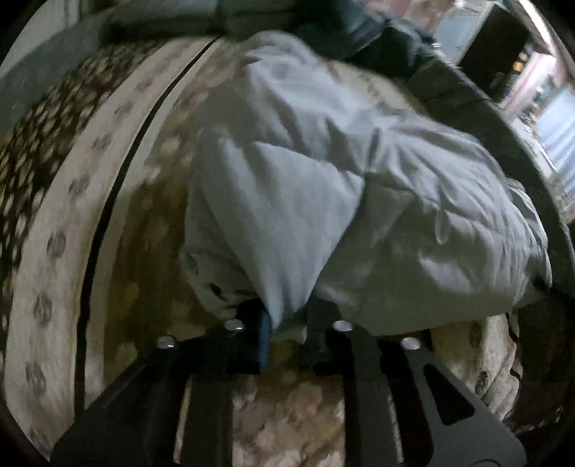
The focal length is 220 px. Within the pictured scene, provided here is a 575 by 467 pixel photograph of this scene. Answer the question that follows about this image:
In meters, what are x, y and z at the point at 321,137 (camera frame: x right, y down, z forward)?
(0.019, -0.048, 0.106)

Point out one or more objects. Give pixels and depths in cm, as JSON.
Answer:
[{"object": "large pale grey-white puffer jacket", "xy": [340, 200], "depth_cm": 10.9}, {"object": "patterned bed cover", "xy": [119, 222], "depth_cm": 22.5}]

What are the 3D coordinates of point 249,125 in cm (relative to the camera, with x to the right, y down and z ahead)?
(-1.7, -5.0, 9.7)

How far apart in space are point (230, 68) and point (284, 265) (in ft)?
1.896

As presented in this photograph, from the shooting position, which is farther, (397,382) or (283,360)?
(283,360)

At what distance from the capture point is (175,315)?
0.648ft

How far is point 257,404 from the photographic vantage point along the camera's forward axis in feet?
0.555

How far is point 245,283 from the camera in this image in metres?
0.113

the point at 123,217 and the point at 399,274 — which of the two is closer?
the point at 399,274

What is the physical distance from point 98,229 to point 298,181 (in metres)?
0.273

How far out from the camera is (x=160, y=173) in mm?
270

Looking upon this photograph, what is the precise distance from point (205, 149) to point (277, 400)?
0.741 feet

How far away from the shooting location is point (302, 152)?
10.5cm

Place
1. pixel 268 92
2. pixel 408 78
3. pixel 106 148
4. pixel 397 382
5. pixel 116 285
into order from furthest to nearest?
pixel 408 78, pixel 106 148, pixel 116 285, pixel 268 92, pixel 397 382

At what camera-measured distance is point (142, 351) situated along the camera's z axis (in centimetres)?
17.0

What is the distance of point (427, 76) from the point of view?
60.6 centimetres

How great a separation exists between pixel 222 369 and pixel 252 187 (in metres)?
0.073

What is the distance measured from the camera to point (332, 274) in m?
0.123
